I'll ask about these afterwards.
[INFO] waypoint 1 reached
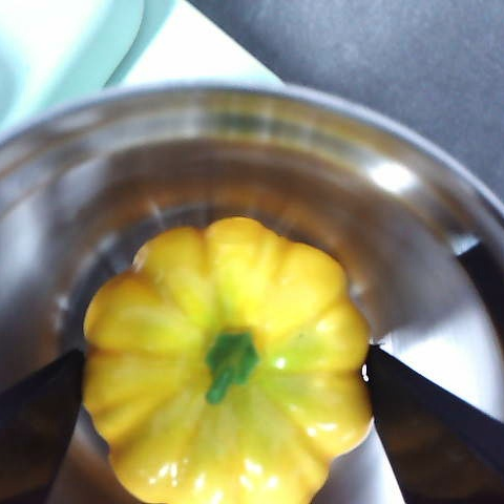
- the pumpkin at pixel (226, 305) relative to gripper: Left by 0 mm, up by 21 mm and back by 8 mm
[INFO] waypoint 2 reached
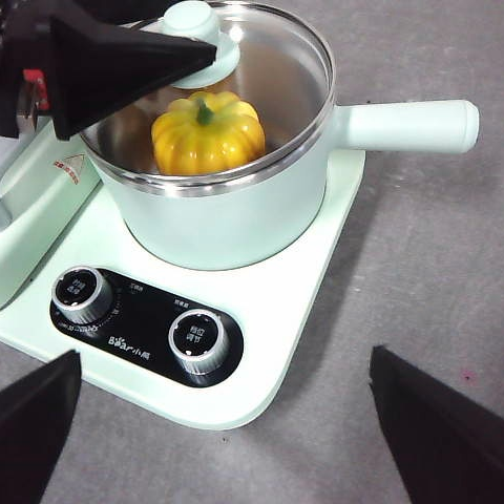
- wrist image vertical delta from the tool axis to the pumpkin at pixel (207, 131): Up by 32 mm
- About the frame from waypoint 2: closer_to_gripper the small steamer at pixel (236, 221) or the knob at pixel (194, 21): The small steamer
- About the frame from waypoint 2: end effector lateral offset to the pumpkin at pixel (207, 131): Left by 11 mm
